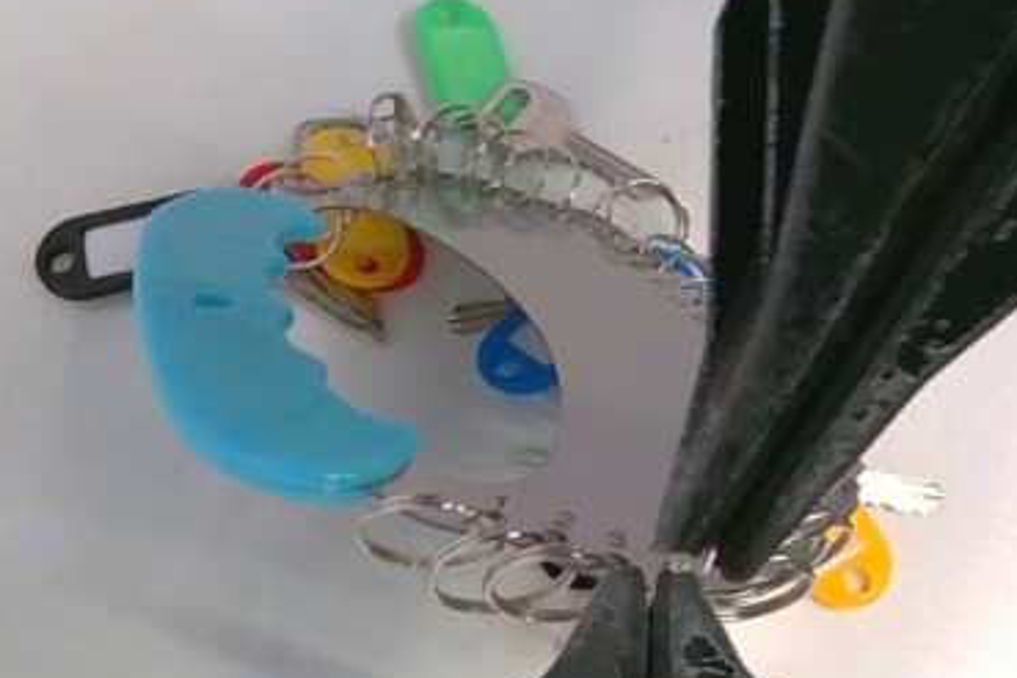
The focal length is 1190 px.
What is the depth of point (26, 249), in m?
0.281
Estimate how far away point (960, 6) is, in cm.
10.8
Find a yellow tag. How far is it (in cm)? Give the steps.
Pixel: (850, 588)
Opposite edges: (844, 607), (875, 519)
Apparent size = √((875 − 844)² + (607 − 519)²) = 93 px
Physical size ≈ 2.3 cm
Depth = focal length × physical size / apparent size = 1190 × 2.3 / 93 = 29.4 cm
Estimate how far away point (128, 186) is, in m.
0.294
